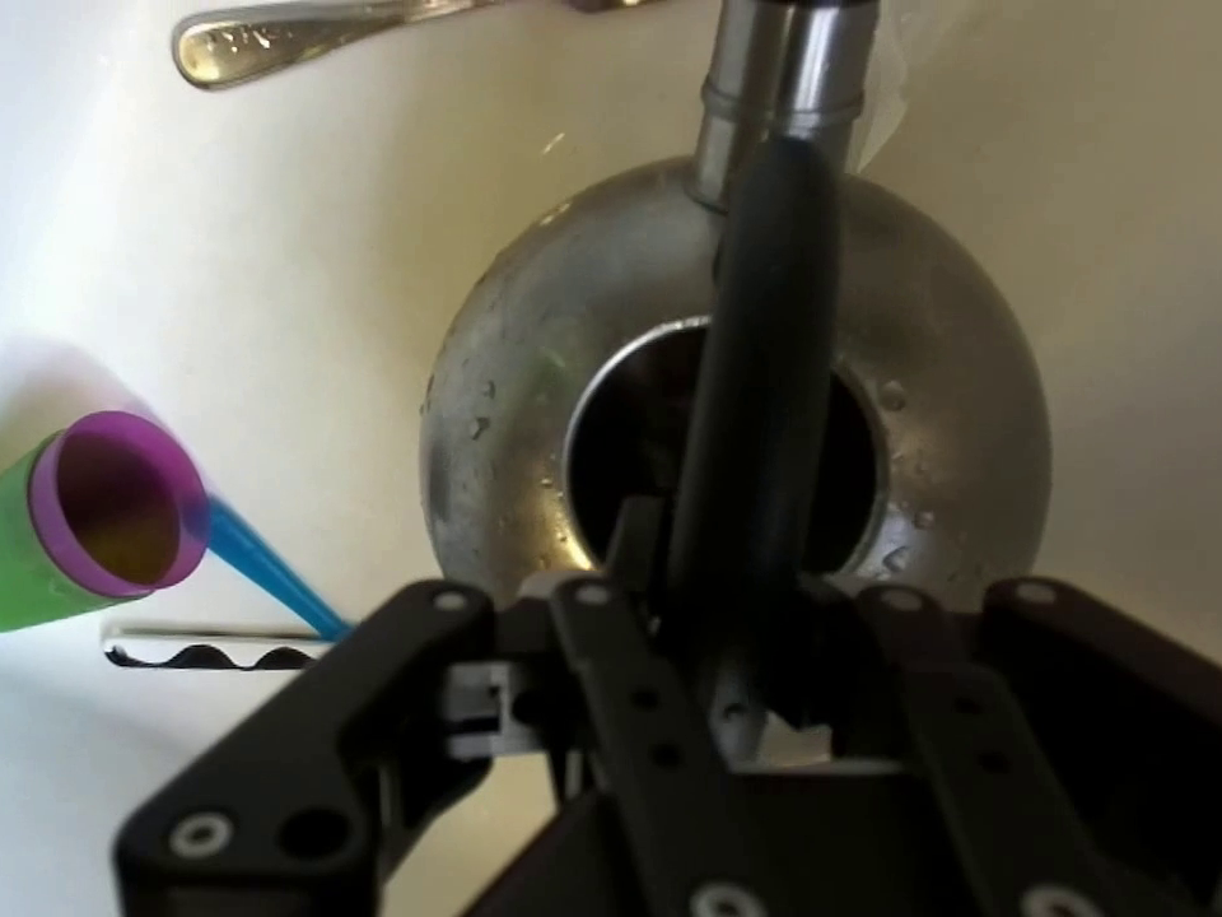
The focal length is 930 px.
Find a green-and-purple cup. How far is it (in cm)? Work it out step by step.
Location: (40, 558)
Edges: (33, 449), (95, 609)
Span in pixels = √((95 − 33)² + (609 − 449)²) = 172 px
Actual span ≈ 6.6 cm
Distance = focal length × actual span ÷ span in pixels = 930 × 6.6 ÷ 172 = 35.7 cm
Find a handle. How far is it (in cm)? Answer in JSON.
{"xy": [243, 42], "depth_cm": 33.1}
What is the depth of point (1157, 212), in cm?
32.5
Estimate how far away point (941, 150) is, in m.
0.326
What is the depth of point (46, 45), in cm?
33.4
